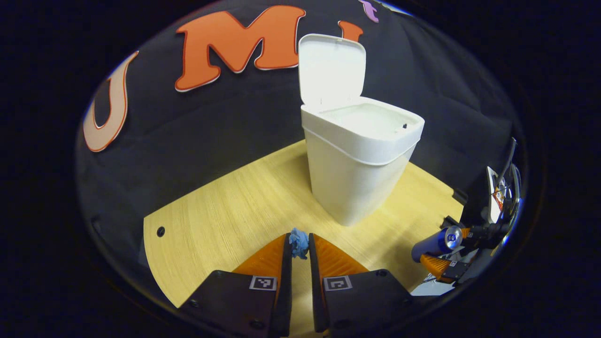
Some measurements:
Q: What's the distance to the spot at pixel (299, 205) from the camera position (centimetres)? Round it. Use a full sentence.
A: The spot at pixel (299, 205) has a depth from the camera of 48 cm.
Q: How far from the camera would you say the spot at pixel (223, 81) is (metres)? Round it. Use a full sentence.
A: The camera sees the spot at pixel (223, 81) at a depth of 0.32 m.
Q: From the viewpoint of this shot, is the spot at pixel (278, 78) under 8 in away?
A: no
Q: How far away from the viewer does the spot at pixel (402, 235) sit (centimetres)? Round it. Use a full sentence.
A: In this image, the depth of the spot at pixel (402, 235) is roughly 35 cm.
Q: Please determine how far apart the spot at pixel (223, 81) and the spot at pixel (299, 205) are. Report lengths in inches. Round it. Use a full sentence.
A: Going straight from the spot at pixel (223, 81) to the spot at pixel (299, 205) covers 20 in.
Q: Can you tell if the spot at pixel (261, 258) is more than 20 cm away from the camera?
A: no
